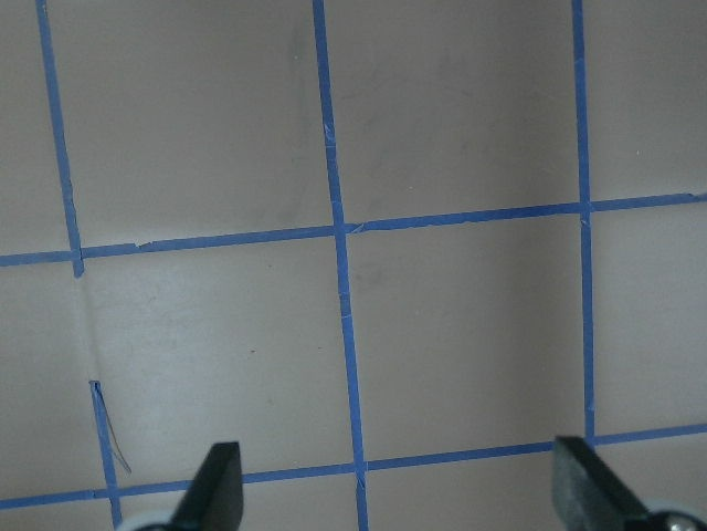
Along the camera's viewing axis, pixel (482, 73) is 47.5 centimetres out.
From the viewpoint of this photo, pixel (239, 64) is 46.4 centimetres away.
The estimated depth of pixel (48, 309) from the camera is 48.4 centimetres.
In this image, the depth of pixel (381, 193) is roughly 48.5 centimetres.
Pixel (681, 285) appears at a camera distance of 51.0 centimetres.
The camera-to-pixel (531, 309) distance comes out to 50.6 centimetres.
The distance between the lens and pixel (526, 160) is 48.8 centimetres.
